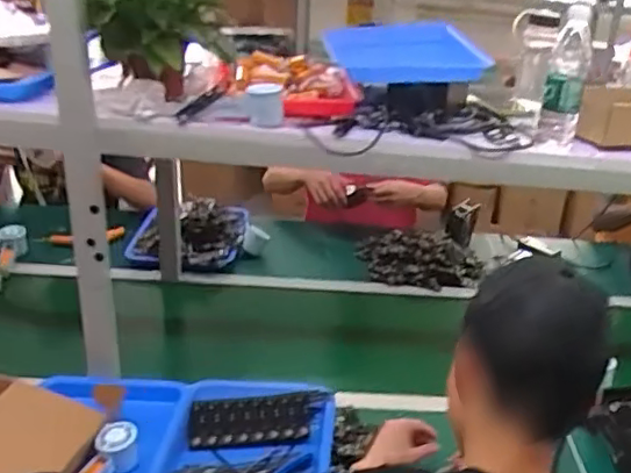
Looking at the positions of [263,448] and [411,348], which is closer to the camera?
[263,448]

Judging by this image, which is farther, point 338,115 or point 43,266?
point 43,266

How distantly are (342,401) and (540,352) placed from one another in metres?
0.642

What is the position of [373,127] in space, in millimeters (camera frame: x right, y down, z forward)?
(101, -186, 1169)

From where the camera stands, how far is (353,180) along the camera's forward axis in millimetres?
1889

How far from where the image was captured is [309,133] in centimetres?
111.6

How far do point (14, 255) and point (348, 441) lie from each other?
1110 millimetres

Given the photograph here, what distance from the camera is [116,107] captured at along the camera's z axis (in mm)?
1194

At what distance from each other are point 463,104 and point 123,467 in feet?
2.718

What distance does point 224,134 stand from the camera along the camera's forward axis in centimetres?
115.2

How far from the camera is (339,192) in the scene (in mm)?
1921

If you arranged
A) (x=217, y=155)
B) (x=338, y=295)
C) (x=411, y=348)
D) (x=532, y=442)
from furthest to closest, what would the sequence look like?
(x=338, y=295) > (x=411, y=348) > (x=217, y=155) > (x=532, y=442)

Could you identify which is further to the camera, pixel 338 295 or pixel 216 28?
pixel 338 295

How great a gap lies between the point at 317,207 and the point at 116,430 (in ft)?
3.381

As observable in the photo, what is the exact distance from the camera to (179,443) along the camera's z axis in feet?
3.907

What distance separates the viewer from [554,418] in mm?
692

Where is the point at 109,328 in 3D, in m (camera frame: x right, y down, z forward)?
(-0.374, 0.170, 1.321)

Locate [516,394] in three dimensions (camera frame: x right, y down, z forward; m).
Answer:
(0.215, 0.169, 0.712)

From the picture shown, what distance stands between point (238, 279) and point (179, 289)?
0.510ft

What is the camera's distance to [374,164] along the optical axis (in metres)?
1.098

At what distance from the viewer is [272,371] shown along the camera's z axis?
1498mm

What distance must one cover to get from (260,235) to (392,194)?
1.257ft

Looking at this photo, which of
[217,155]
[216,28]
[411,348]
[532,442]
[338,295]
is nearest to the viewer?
[532,442]
